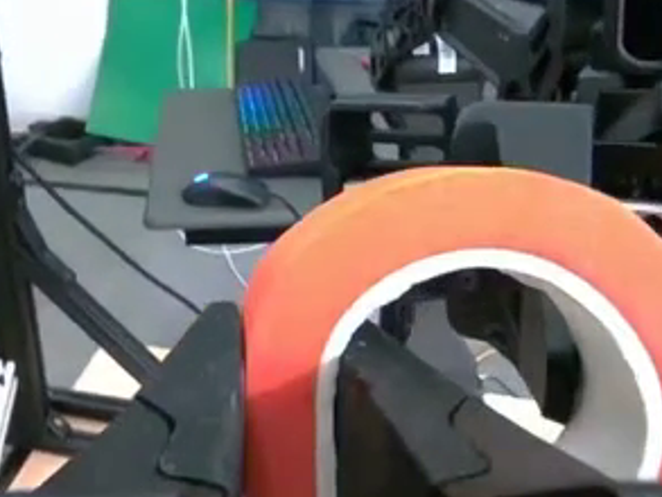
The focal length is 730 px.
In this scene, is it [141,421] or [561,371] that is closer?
[141,421]

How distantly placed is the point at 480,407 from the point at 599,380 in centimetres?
4.3

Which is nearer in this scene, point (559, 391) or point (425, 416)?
point (425, 416)

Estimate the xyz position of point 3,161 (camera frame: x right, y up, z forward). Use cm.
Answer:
(-25.4, 6.7, 53.7)

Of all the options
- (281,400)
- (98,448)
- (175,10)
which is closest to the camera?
(98,448)

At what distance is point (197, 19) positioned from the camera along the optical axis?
3287 millimetres

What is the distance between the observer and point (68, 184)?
312.3cm

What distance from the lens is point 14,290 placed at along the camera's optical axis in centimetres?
59.0

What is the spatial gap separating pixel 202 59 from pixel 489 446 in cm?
346.7

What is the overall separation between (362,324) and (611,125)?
0.374 feet

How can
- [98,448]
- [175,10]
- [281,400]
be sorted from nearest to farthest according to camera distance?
[98,448] → [281,400] → [175,10]

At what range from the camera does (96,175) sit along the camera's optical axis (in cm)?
320.9

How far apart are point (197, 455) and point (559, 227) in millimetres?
57

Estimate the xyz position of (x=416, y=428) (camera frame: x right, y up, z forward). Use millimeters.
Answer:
(8, -17, 72)

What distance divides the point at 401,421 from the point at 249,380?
0.082 ft

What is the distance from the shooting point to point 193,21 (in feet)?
10.803

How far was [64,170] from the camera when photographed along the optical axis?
324.9cm

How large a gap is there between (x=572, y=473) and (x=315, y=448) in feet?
0.117

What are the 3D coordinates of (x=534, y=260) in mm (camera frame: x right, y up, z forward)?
(25, -1, 99)

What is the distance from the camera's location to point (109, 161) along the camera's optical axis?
333.9 centimetres

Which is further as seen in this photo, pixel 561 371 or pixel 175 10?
pixel 175 10

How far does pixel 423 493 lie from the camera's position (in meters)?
0.067

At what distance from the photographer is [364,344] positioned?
9.3 centimetres
